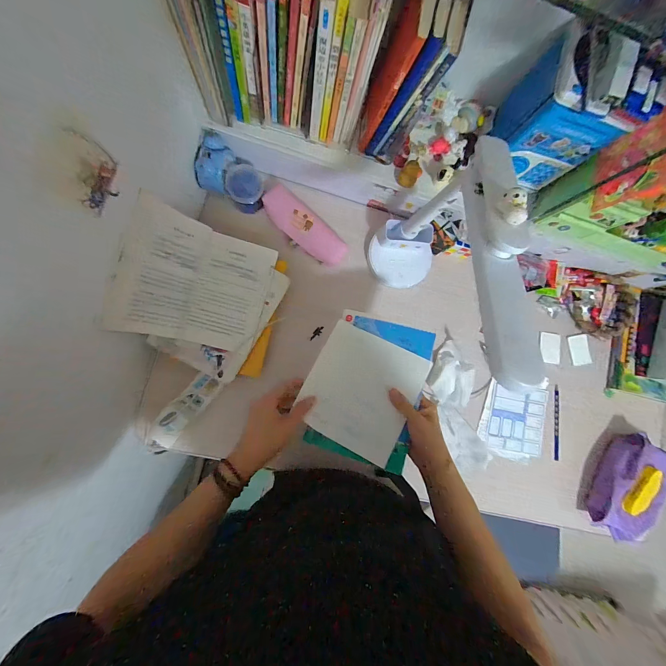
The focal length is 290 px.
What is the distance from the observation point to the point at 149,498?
60.0 centimetres

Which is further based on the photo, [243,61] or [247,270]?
[247,270]

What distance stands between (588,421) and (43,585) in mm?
1078

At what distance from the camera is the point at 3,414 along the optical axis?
29.1cm

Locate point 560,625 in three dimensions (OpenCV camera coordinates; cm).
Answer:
(94.2, 120.4, 119.4)

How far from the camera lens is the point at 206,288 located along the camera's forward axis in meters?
0.51

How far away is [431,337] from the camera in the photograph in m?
0.48

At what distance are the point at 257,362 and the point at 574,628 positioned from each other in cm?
172.4

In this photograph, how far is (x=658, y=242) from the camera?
0.54 m

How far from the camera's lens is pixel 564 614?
48.10 inches

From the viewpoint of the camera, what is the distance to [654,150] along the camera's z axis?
376 mm

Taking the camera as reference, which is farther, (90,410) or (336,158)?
(336,158)

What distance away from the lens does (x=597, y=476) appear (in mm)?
673

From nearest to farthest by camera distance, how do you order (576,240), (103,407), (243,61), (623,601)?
(243,61) → (103,407) → (576,240) → (623,601)

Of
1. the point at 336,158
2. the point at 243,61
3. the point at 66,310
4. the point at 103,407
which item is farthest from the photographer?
the point at 336,158

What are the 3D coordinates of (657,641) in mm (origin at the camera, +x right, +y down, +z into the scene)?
(1379, 1312, 1227)

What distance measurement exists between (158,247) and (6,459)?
1.029 feet

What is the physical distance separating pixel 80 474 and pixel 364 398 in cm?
43.9

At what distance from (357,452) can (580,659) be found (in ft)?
5.11

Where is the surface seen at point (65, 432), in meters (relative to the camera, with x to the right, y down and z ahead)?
(-0.350, 0.131, 0.384)

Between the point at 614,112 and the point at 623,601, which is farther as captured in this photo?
the point at 623,601

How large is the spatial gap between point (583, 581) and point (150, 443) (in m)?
2.13

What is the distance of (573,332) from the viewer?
2.294ft
